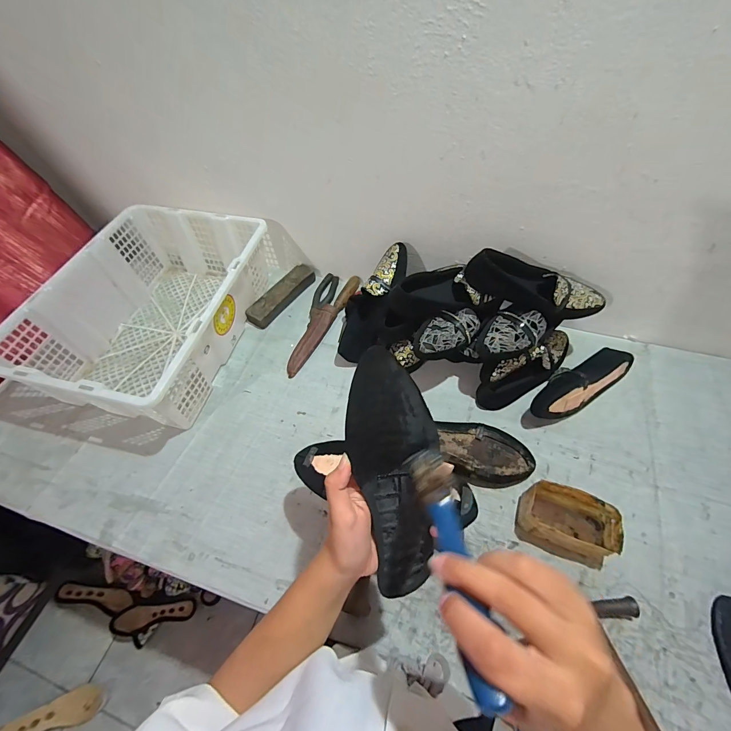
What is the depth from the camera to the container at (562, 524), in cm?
53.4
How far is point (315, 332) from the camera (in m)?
0.795
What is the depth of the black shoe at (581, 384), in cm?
65.9
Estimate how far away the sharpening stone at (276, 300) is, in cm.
84.1
